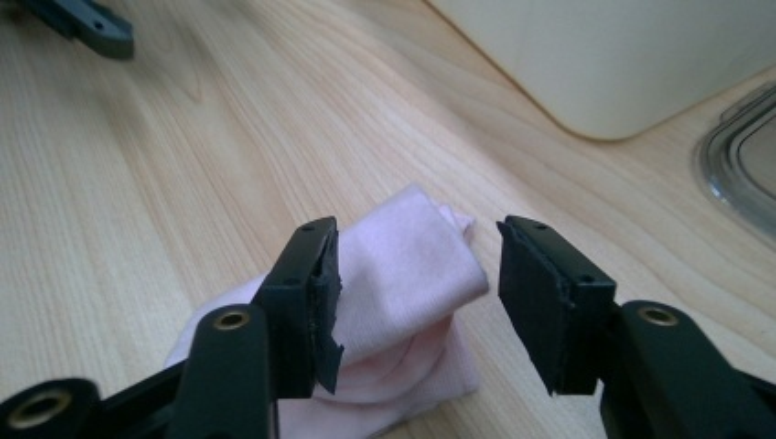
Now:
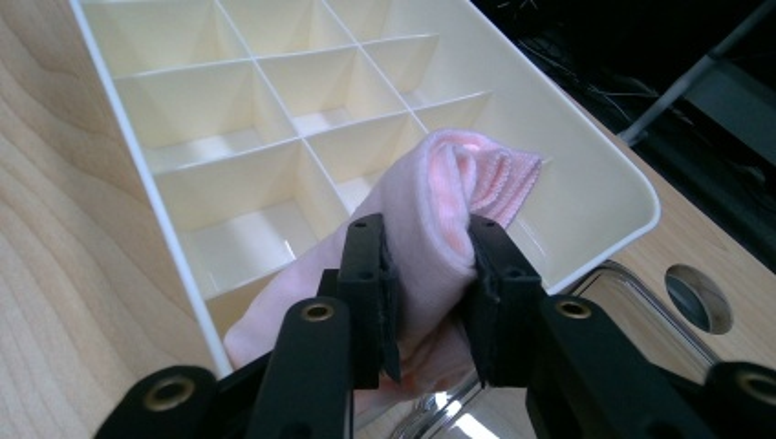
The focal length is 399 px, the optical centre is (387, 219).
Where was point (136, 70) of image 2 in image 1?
out of view
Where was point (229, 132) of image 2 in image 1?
out of view
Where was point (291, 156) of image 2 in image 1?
out of view
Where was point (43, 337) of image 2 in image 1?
[377, 92]
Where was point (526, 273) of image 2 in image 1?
on the gripper
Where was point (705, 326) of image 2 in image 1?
out of view
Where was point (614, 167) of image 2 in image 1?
out of view
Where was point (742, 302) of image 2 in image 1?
out of view
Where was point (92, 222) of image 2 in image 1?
[380, 26]
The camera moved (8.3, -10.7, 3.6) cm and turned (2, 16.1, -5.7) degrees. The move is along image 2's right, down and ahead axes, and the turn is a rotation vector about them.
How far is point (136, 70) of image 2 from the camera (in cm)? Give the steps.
In image 1: out of view, so can't triangulate
Depth: about 22.9 cm
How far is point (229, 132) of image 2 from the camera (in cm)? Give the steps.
In image 1: out of view, so can't triangulate
Depth: about 23.4 cm
